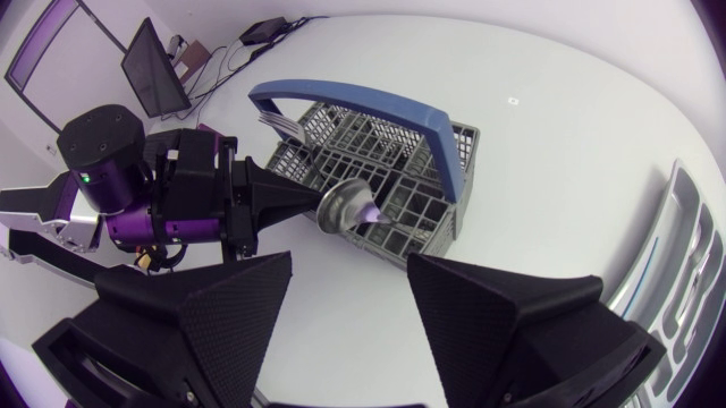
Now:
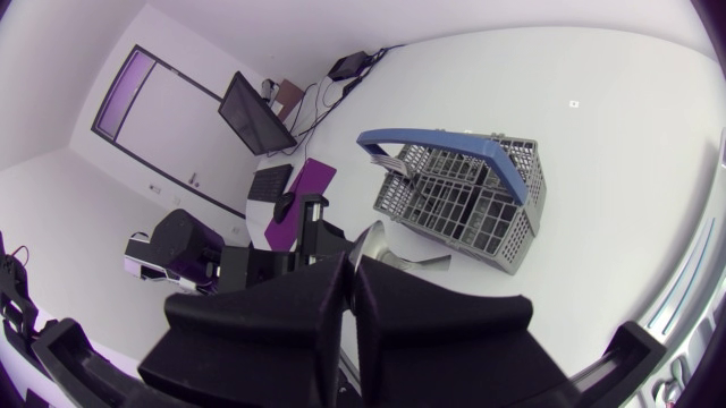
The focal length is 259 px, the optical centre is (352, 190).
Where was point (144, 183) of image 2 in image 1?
[42, 142]
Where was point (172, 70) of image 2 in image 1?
[91, 16]
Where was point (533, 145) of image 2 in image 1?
[474, 133]
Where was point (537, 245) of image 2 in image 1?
[454, 250]
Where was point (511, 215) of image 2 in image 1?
[439, 214]
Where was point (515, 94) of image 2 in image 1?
[443, 82]
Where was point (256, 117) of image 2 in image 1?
[157, 74]
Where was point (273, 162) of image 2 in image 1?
[166, 126]
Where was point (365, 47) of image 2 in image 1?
[287, 13]
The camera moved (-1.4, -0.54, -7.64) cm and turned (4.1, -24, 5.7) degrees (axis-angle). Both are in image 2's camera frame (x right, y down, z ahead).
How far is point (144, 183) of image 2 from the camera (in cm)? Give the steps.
In image 1: (42, 142)
Lens distortion: too large to triangulate
Depth ~ 216.9 cm
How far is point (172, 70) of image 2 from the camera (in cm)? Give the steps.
In image 1: (91, 16)
Lens distortion: too large to triangulate
Depth ~ 200.4 cm
